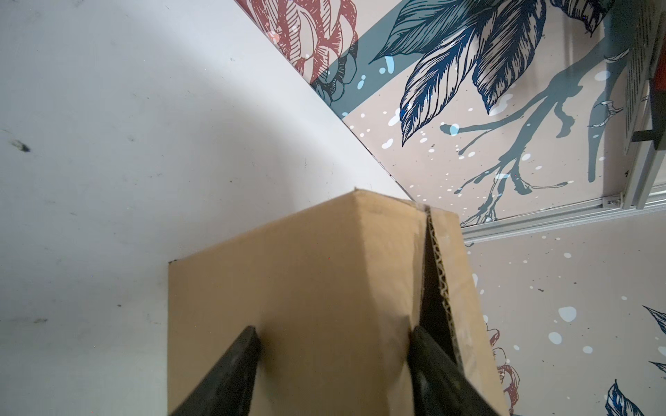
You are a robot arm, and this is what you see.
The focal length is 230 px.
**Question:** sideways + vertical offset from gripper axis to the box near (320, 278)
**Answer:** Shift it 0 cm to the left and 3 cm up.

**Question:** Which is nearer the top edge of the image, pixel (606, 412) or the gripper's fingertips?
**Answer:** The gripper's fingertips are closer to the top edge than pixel (606, 412).

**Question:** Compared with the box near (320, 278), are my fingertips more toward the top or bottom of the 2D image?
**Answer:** The fingertips are nearer the bottom of the 2D image than the box near (320, 278).

